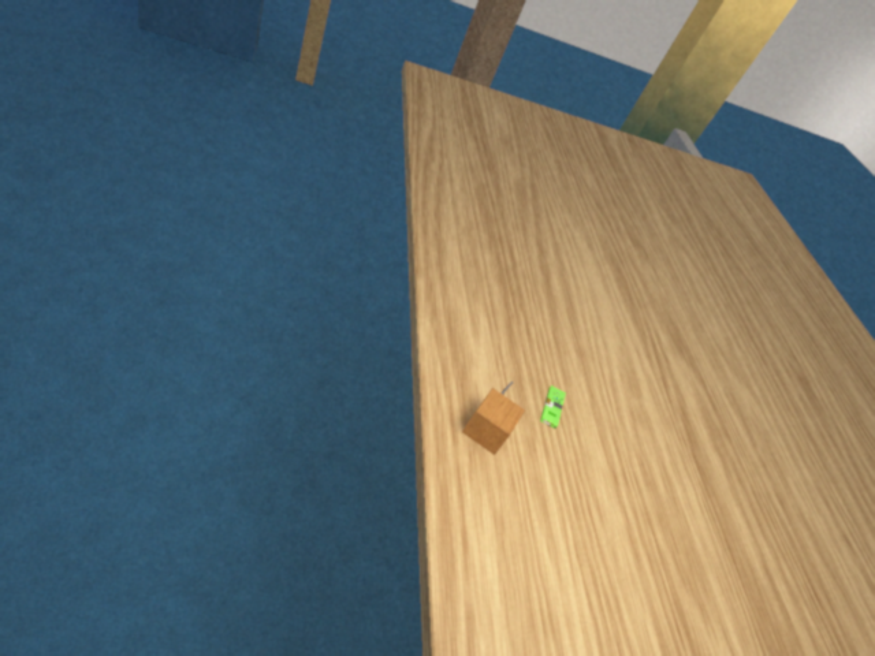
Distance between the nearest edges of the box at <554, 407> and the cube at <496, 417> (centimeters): 5.1
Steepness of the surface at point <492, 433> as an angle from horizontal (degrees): 89
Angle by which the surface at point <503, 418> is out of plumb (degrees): 89
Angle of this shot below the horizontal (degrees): 42
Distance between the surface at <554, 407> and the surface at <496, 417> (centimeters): 12.9
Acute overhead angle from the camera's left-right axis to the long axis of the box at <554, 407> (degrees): 70
